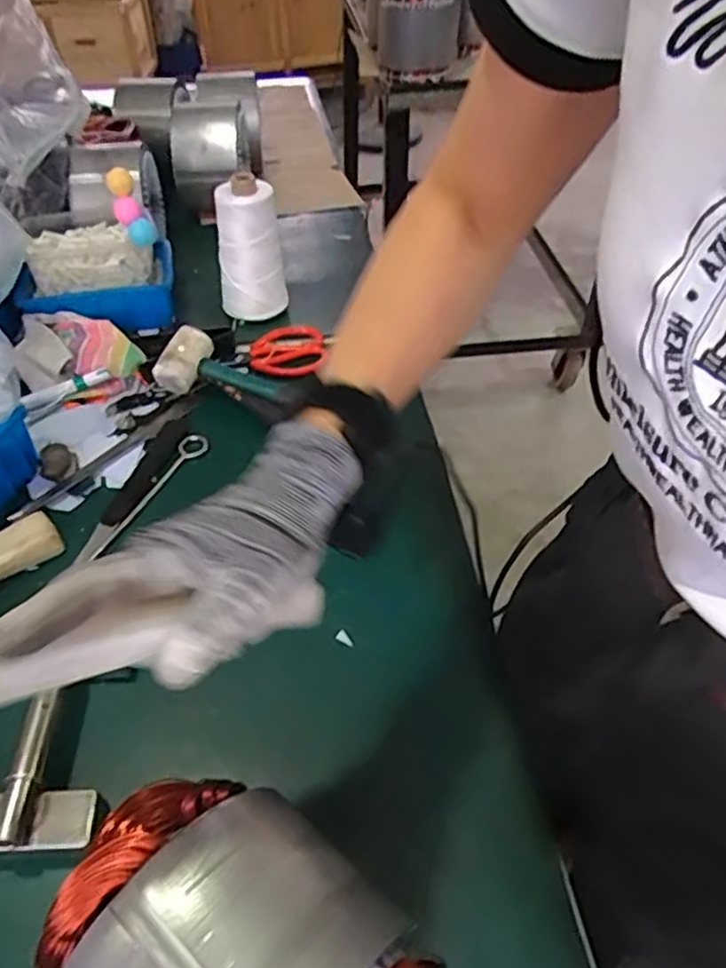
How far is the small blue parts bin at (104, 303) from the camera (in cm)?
90.6
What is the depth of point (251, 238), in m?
0.864
